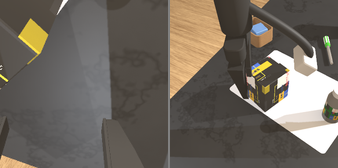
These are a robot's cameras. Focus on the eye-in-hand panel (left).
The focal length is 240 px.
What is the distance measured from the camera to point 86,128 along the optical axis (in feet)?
0.92

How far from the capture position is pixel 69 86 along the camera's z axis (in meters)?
0.24

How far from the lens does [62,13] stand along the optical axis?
19.7 cm

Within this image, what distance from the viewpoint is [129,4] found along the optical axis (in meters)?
0.19

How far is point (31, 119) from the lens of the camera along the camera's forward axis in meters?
0.28

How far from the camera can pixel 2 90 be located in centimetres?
25.2
